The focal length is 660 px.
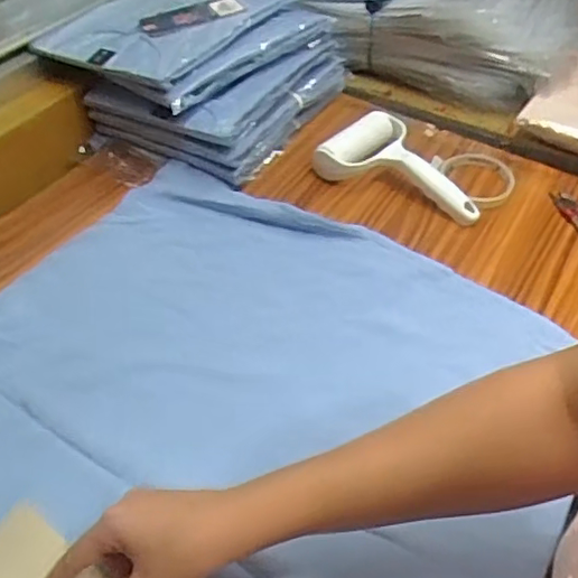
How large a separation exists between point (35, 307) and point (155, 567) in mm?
308

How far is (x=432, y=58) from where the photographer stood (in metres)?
0.841

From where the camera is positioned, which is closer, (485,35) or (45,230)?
(45,230)

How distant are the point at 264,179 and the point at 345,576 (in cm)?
43.2

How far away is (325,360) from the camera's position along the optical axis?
59.3 centimetres

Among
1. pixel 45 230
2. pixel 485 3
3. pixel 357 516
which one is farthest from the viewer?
pixel 485 3

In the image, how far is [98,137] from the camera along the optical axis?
2.622 ft

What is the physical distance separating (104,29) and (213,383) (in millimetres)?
433

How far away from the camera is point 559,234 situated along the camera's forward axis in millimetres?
717

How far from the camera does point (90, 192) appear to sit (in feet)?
2.440

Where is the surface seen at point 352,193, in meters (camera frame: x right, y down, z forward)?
(0.073, -0.110, 0.752)

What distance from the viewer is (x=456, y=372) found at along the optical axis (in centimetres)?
58.7

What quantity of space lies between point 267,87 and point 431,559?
0.514 metres

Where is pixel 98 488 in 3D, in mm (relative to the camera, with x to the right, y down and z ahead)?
(-145, 152, 501)

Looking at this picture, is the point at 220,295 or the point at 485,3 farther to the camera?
the point at 485,3

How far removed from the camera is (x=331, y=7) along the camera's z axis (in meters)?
0.880

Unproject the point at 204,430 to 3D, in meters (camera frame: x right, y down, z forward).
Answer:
(-0.069, 0.116, 0.542)

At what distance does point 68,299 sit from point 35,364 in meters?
0.078

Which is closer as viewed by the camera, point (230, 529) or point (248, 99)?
point (230, 529)

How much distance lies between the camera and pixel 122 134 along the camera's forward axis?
0.776 meters

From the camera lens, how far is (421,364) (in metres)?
0.592

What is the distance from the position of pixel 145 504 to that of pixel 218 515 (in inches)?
1.97

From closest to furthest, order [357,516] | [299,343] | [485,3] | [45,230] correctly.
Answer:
[357,516] → [299,343] → [45,230] → [485,3]
